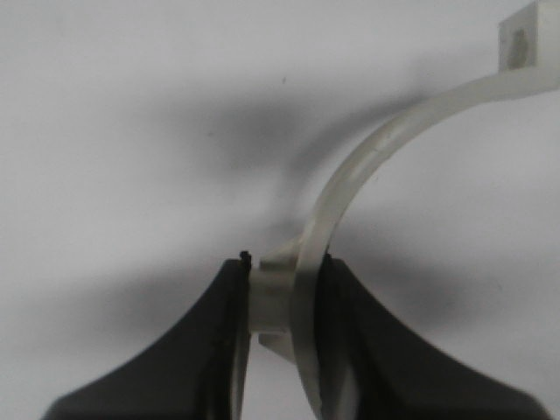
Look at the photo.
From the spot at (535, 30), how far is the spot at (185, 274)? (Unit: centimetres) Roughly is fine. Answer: 13
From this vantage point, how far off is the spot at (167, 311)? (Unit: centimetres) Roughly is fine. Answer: 16
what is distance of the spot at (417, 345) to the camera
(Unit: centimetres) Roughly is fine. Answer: 8
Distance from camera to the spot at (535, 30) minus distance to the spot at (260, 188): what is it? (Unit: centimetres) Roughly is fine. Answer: -5
